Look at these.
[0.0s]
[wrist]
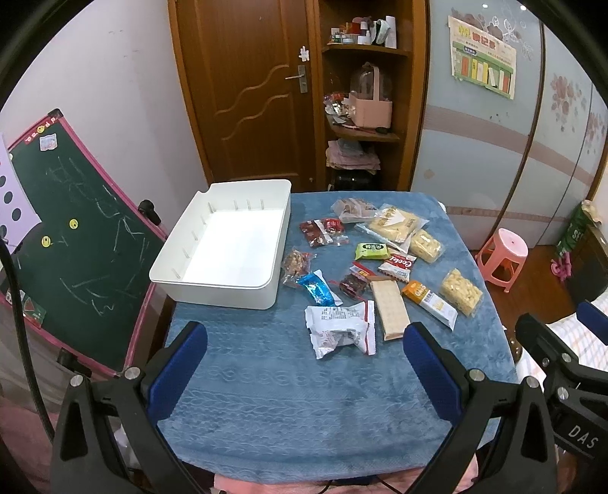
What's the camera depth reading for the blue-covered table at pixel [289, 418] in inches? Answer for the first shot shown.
Approx. 11.2 in.

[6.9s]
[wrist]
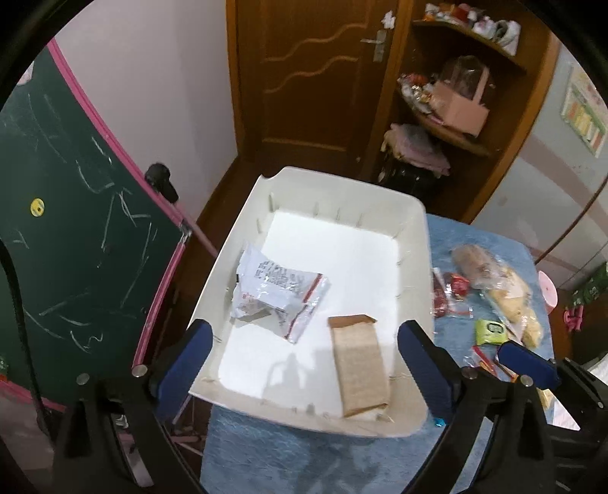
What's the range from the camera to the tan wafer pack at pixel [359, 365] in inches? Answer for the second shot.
Approx. 10.1 in.

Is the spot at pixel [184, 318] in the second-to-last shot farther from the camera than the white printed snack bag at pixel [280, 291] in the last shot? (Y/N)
Y.

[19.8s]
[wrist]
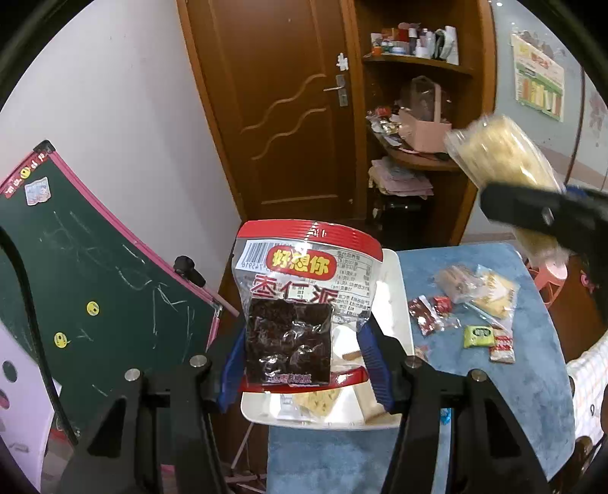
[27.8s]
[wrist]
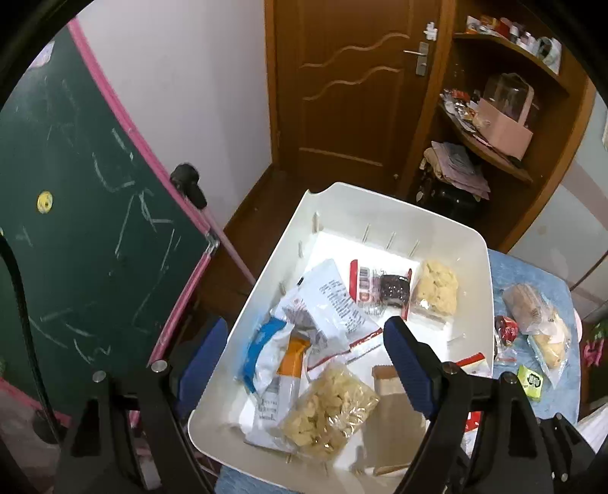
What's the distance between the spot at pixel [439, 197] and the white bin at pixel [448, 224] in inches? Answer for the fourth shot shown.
Approx. 31.9 in.

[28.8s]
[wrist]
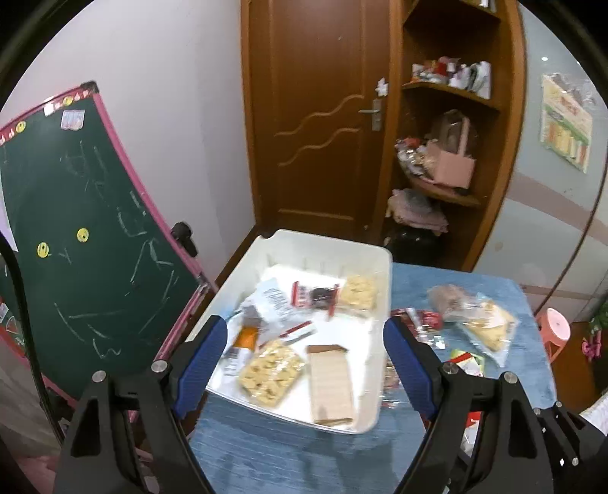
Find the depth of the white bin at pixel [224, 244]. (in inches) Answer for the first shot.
Approx. 21.1 in.

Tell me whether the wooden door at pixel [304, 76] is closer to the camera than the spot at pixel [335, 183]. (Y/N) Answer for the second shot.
N.

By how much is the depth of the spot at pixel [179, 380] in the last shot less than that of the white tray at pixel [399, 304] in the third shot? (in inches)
12.6 in.

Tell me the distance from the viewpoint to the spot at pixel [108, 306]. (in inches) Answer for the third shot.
Approx. 13.9 in.

